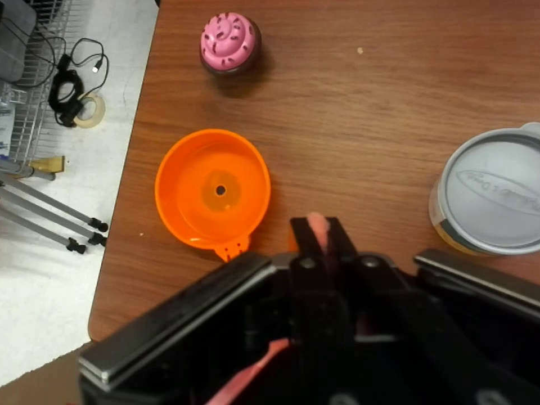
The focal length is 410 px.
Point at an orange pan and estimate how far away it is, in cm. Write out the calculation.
Pixel: (212, 189)
Edge pixels: (186, 243), (239, 135)
Apparent span = sqrt((239 - 186)^2 + (243 - 135)^2) = 120 px
True span: about 8.9 cm
Depth = focal length * true span / apparent span = 410 * 8.9 / 120 = 30.4 cm
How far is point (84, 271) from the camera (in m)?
1.242
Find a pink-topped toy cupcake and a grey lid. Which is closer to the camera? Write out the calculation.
Pink-topped toy cupcake: pixel (230, 48), depth: about 30.1 cm
Grey lid: pixel (512, 180), depth: about 22.2 cm
Compare the depths: 22.2 < 30.1
Closer: grey lid
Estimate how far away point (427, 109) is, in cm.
29.4
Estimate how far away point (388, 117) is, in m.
0.302
